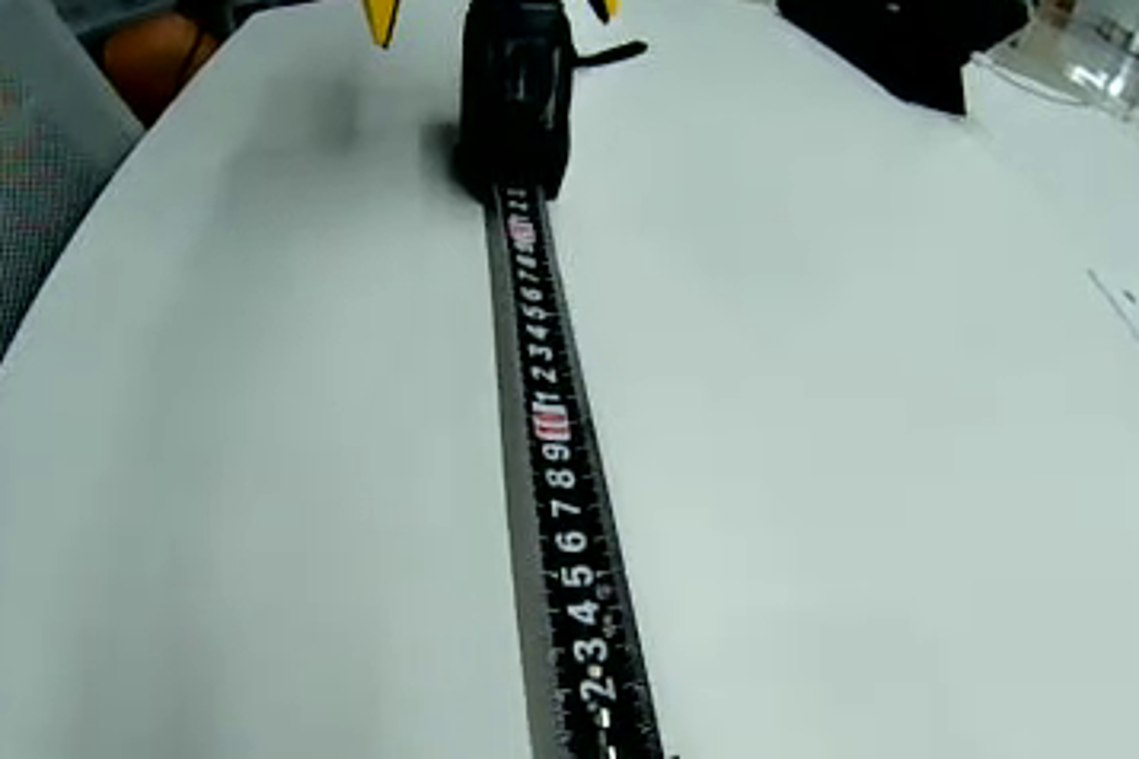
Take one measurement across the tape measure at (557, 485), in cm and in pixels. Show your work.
Real size ~ 2.6 cm
Endpoints: (510, 496), (603, 475)
Apparent size = sqrt((603 - 510)**2 + (496 - 475)**2) = 95 px
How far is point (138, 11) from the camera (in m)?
0.725
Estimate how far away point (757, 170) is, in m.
0.317
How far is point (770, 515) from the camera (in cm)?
19.8
